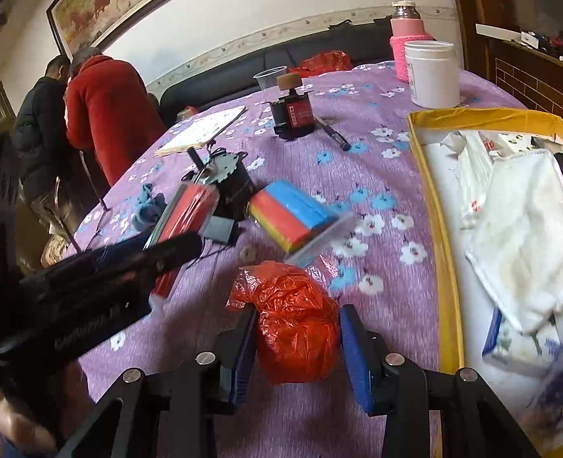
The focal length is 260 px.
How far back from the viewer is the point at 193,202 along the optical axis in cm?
17.7

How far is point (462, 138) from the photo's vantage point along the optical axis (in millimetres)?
182

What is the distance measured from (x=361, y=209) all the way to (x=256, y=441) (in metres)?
0.196

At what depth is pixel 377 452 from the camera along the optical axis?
8.7 centimetres

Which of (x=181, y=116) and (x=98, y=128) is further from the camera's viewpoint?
(x=181, y=116)

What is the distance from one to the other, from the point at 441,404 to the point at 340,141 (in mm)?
299

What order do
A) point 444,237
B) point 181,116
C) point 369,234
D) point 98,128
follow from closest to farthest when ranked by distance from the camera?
1. point 444,237
2. point 369,234
3. point 98,128
4. point 181,116

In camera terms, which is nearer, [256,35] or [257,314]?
[257,314]

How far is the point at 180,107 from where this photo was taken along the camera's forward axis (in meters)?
1.541

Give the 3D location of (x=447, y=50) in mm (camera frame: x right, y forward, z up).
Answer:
(235, 243, 268)

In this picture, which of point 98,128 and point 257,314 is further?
point 98,128

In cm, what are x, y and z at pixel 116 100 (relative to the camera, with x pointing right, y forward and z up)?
(-71.9, 82.9, 56.6)

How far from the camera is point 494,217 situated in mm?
121

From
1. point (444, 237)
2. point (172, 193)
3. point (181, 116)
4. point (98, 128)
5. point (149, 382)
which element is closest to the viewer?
point (149, 382)

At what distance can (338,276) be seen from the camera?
0.176 metres

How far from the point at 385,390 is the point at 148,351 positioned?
198 mm

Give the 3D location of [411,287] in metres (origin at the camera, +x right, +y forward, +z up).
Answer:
(0.086, 0.149, -0.038)

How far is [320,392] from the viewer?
0.404ft

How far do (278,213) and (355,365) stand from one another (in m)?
0.156

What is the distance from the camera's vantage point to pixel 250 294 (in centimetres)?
12.0

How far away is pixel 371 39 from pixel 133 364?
1643 millimetres

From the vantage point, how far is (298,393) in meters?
0.127

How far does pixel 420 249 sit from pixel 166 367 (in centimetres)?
21.5
